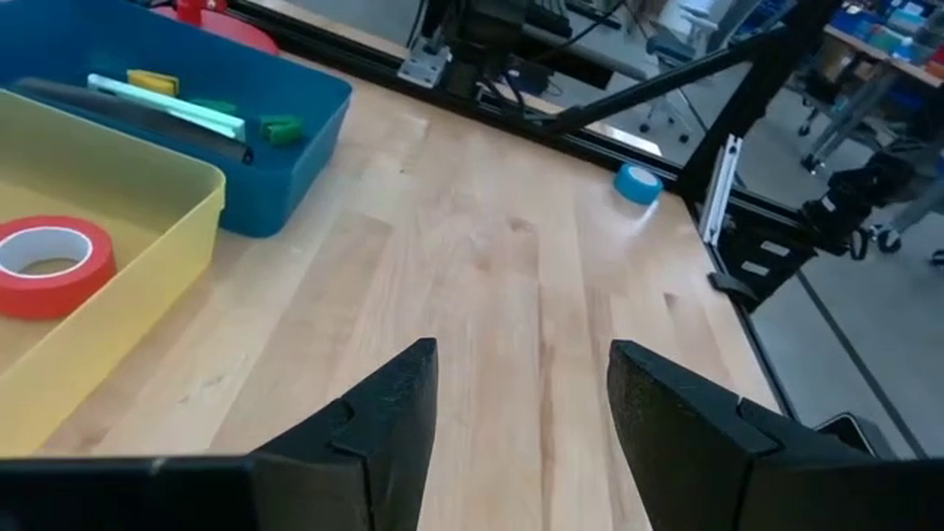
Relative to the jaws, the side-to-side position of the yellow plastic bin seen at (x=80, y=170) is 10.8 inches left.
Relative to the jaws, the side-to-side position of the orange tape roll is 10.4 inches left.
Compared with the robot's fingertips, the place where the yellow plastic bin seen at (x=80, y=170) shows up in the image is higher.
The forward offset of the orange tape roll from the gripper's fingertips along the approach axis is 6.6 inches.
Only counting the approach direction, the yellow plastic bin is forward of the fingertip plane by 8.7 inches.
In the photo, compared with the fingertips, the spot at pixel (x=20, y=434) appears lower.
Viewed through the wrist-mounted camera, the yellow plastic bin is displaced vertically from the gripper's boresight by 0.4 inches up.
